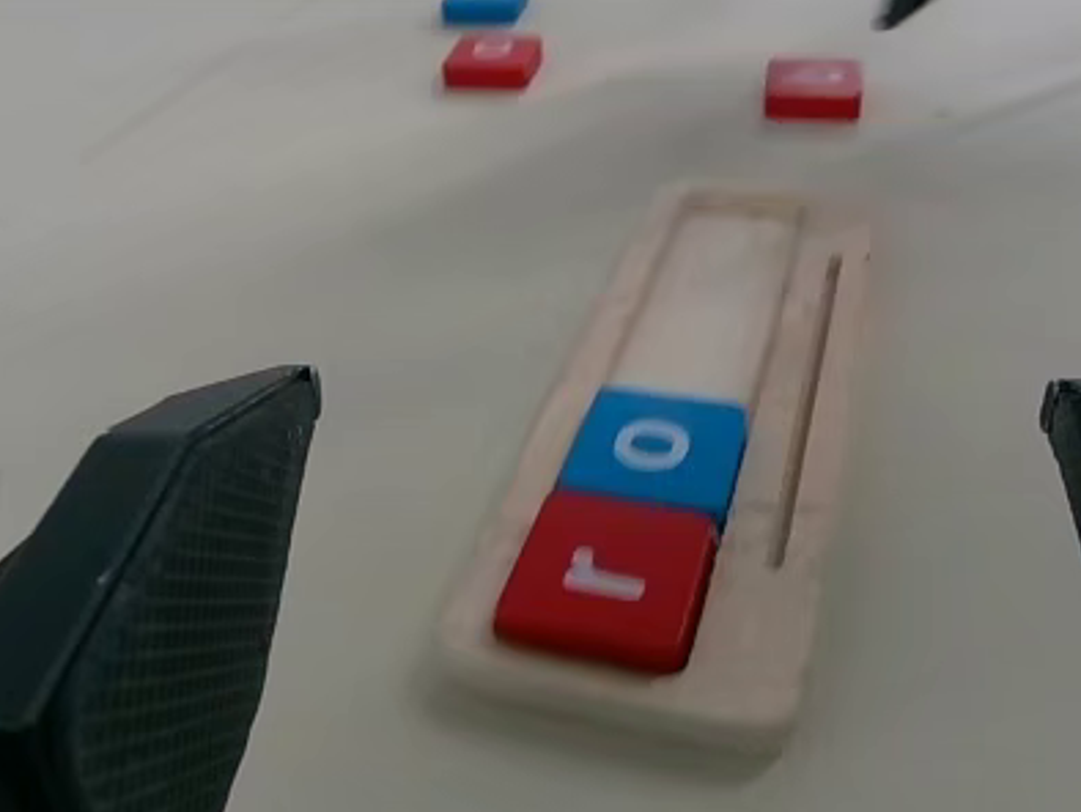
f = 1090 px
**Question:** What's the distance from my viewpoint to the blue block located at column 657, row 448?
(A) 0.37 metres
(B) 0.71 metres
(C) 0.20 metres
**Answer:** C

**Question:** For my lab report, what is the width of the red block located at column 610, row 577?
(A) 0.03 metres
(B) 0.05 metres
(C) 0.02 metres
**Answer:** A

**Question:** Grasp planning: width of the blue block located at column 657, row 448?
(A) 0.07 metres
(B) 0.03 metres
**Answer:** B

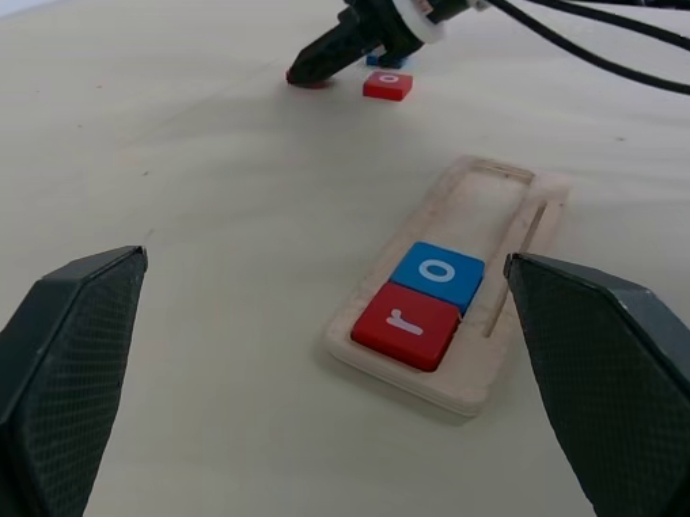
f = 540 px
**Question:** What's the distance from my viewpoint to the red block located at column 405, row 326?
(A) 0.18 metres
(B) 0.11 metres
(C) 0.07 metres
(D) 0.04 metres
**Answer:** A

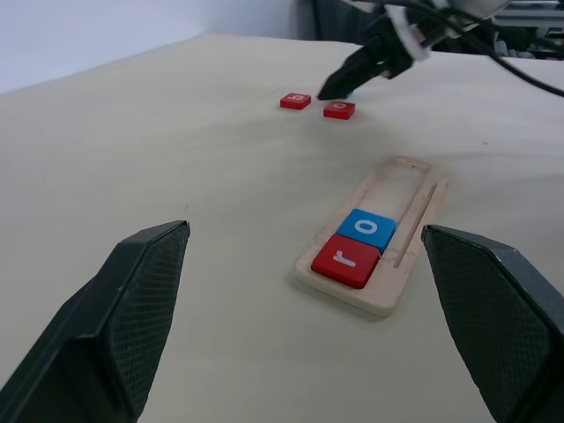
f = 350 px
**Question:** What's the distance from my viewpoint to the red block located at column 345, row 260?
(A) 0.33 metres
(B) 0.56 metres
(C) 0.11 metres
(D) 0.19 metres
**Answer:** D

